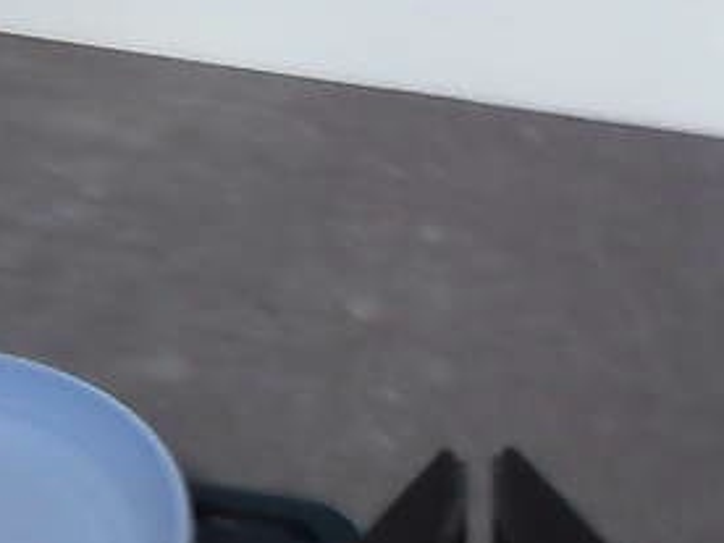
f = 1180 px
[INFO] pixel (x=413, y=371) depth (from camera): 473 millimeters
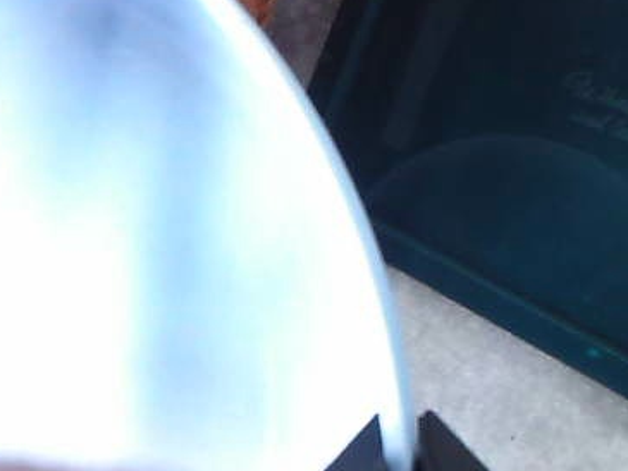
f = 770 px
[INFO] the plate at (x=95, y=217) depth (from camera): 164 millimeters
